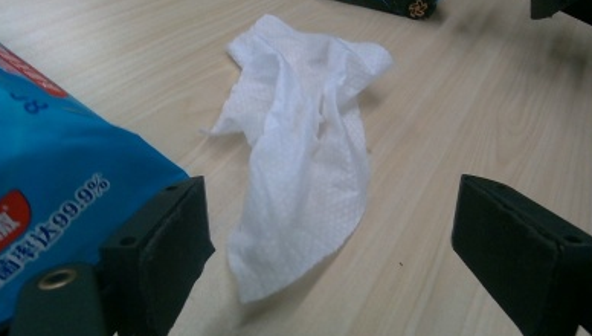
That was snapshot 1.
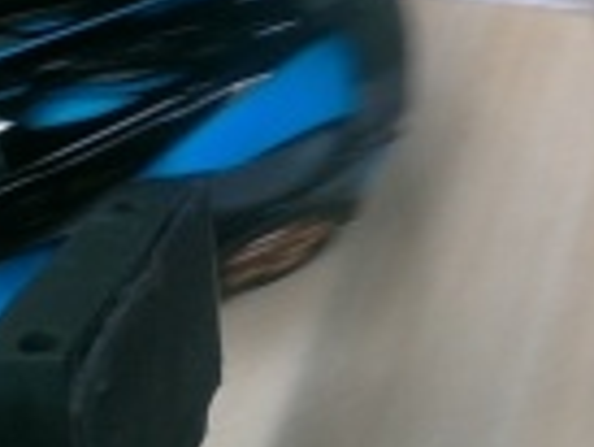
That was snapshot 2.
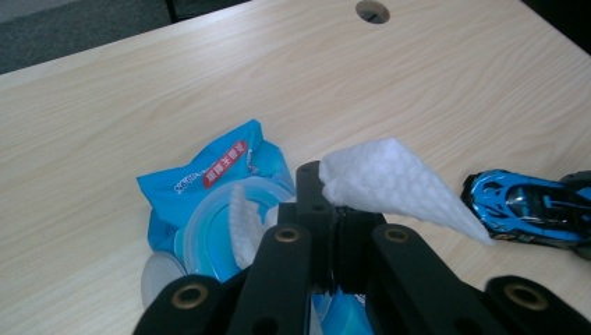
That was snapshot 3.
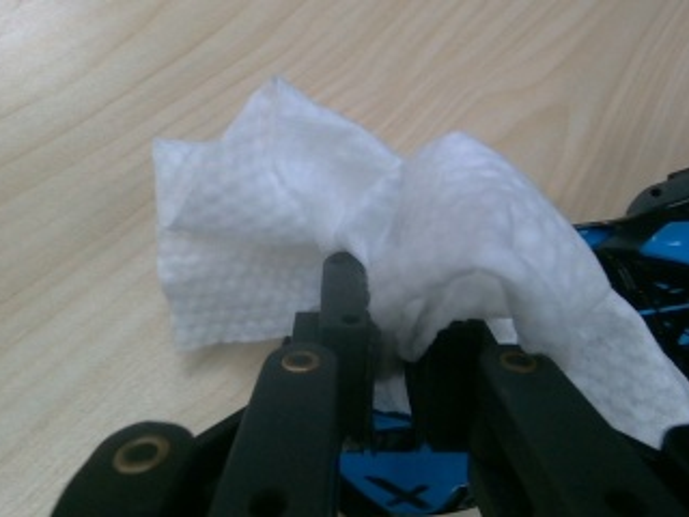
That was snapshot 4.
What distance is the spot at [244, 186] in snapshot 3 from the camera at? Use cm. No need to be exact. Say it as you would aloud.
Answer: nineteen centimetres
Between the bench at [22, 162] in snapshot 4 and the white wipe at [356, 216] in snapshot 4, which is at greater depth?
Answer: the bench
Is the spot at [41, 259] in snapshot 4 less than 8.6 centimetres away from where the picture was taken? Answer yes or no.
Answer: no
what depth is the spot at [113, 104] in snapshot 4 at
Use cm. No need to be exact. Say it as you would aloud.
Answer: fifteen centimetres
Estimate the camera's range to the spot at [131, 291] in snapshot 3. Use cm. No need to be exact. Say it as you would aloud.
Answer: twenty-three centimetres
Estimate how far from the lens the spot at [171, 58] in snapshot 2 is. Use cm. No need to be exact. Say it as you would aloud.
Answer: fourteen centimetres
